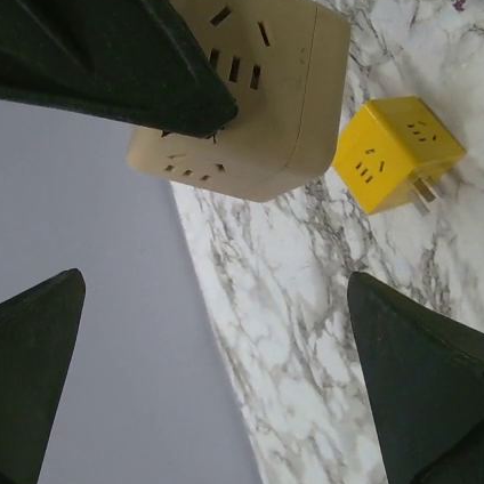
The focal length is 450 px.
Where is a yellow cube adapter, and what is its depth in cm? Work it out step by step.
Pixel: (397, 150)
Endpoints: (357, 113), (431, 200)
Span in the image = √((431 - 357)² + (200 - 113)²) = 114 px
Actual span ≈ 7.9 cm
Distance = focal length · actual span / span in the image = 450 · 7.9 / 114 = 31.2 cm
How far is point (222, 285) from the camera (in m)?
0.649
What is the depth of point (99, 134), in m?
0.686
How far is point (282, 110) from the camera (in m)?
0.126
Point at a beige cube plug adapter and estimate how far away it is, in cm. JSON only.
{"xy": [275, 45], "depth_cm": 12.6}
